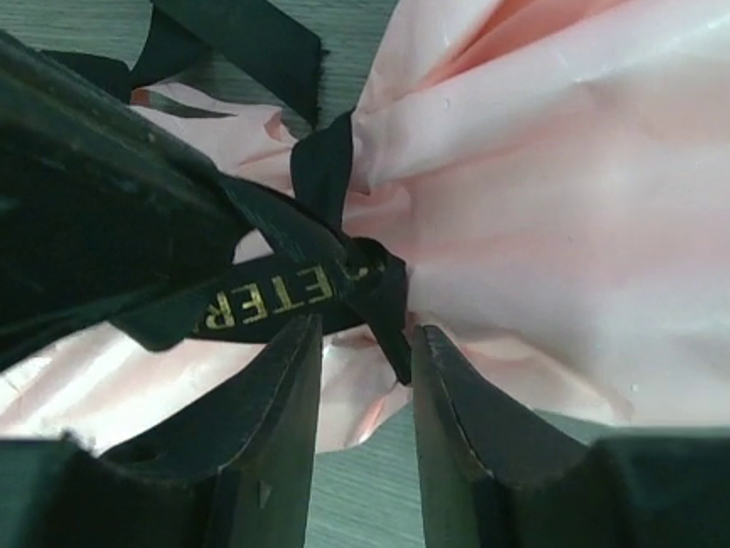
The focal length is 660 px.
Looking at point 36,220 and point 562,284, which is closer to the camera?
point 36,220

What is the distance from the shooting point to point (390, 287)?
0.15 m

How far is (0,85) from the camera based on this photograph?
0.223ft

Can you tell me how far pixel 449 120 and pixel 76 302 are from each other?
9.1cm

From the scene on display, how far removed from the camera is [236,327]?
0.532ft

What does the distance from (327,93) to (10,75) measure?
0.527 ft

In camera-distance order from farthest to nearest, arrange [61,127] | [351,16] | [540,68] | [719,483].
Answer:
[351,16] > [540,68] > [61,127] > [719,483]

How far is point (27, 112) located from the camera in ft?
0.23

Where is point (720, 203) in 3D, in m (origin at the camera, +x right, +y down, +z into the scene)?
(0.073, -0.015, 0.133)

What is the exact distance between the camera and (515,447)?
7.8 cm

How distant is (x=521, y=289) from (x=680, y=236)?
0.113 ft

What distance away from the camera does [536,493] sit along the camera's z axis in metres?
0.04

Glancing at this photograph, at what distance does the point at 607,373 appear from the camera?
14.2 centimetres

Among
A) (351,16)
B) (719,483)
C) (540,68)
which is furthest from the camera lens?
(351,16)

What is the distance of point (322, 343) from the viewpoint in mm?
166

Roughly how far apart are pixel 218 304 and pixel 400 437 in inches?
3.32

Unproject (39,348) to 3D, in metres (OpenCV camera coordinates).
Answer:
(-0.045, 0.010, 0.091)

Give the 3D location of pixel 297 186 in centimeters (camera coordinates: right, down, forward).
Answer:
(-1.6, -2.1, 15.8)

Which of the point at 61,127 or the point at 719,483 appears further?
the point at 61,127

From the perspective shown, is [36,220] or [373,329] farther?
[373,329]

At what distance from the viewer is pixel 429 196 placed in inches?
6.38

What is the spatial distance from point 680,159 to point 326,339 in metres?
0.09

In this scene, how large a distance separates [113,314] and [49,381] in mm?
99
